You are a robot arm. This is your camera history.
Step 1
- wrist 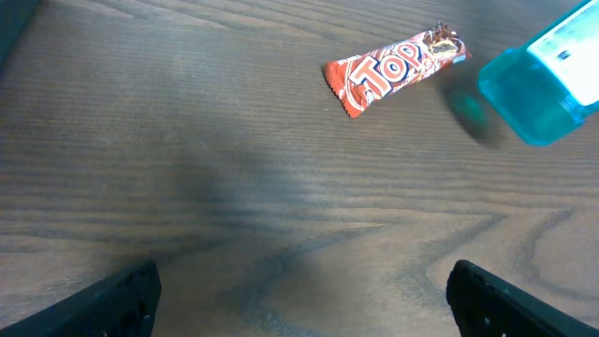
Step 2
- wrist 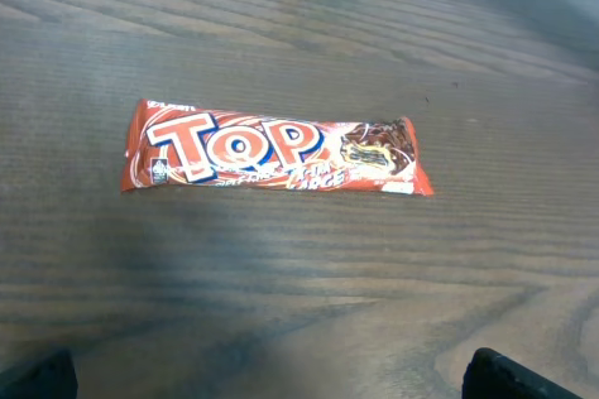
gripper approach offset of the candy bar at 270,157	14.1 cm
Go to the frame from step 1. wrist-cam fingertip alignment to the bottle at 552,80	17.2 cm to the right, 3.6 cm up
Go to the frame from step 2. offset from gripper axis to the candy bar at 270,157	0.3 cm to the right, 0.9 cm up
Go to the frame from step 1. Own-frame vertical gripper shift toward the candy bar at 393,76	Up
